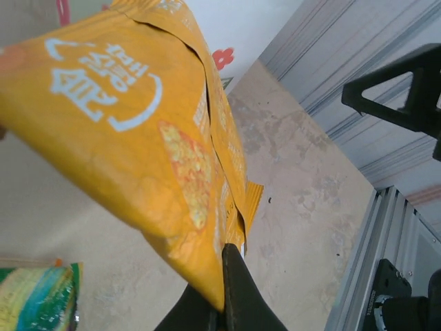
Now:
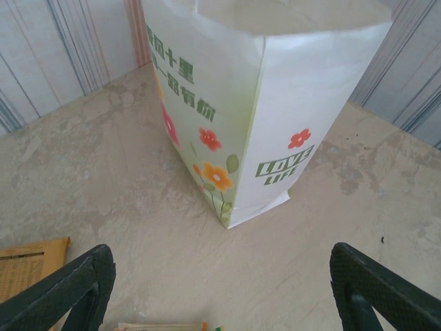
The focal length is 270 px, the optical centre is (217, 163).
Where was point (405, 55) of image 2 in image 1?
[323, 41]
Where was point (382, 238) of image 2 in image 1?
[270, 198]
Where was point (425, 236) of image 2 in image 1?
[303, 202]
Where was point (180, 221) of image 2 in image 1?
hidden
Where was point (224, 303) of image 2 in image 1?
[91, 240]
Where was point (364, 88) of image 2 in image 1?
[282, 64]
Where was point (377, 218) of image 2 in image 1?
[269, 180]
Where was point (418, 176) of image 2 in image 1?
[309, 152]
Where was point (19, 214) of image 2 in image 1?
out of view
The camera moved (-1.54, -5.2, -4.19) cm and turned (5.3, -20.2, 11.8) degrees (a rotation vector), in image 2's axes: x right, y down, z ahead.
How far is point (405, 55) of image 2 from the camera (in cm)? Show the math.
Same point in image 1: (323, 41)
Lens distortion: small
Without the rotation = (323, 41) rotated by (-5.3, 20.2, -11.8) degrees = (414, 15)
Shift in y = 15 − 55 = -40 px
Pixels from centre = 15 − 163 = -148 px
Depth = (focal length × move down − pixels from centre × move ahead) / shift = (270 × (-5.2) − (-148) × (-4.19)) / (-40) = (-1404 − 620.12) / (-40) = -2024.12 / (-40) = 50.6 cm
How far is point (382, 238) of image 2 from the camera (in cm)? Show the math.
Same point in image 1: (270, 198)
Lens distortion: small
Without the rotation = (270, 198) rotated by (-5.3, 20.2, -11.8) degrees = (393, 207)
Shift in y = 207 − 238 = -31 px
Pixels from centre = 207 − 163 = 44 px
Depth = (focal length × move down − pixels from centre × move ahead) / shift = (270 × (-5.2) − 44 × (-4.19)) / (-31) = (-1404 − (-184.36)) / (-31) = -1219.64 / (-31) = 39.3 cm
